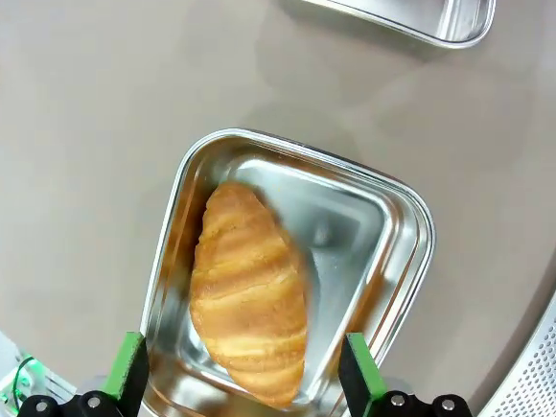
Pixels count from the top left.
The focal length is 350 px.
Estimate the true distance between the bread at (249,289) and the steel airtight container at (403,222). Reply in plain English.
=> Looks like 9.5 centimetres.
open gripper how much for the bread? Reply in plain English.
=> That'd be about 6.6 centimetres.
